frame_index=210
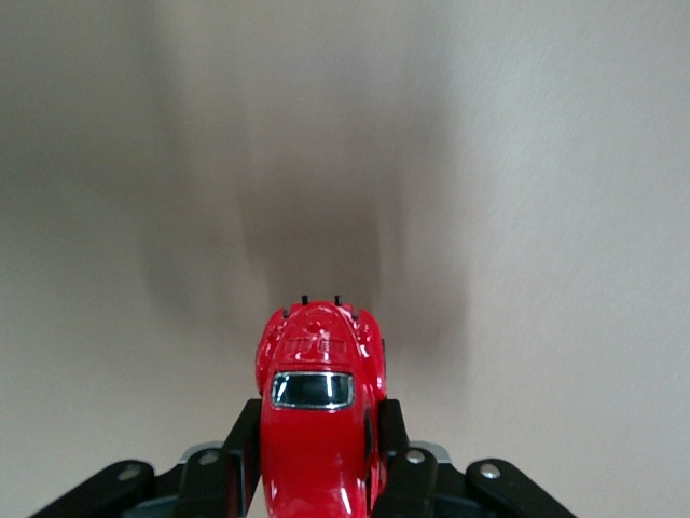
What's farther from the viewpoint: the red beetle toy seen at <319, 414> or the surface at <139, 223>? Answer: the surface at <139, 223>
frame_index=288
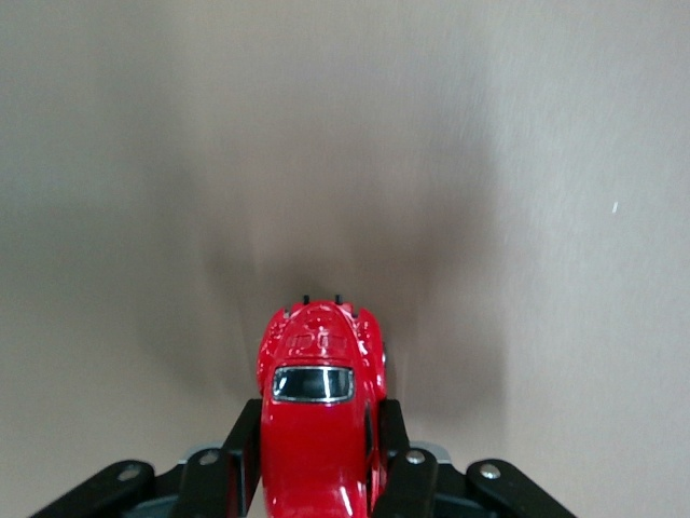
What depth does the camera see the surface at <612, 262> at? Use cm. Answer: 14.4cm
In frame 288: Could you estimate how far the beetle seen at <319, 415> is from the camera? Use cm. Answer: 12.7cm
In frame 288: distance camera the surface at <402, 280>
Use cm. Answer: 15.8cm
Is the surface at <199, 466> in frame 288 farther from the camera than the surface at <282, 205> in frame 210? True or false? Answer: false
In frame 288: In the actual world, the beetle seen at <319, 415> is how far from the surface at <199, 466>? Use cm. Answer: 3.6cm
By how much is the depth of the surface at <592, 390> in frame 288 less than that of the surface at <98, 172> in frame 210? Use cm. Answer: 2.8cm
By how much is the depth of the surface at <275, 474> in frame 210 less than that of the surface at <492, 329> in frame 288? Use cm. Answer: 3.2cm
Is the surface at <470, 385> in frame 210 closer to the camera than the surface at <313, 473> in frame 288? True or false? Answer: false
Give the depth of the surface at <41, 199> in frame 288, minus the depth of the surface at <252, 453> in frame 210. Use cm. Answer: 4.1cm
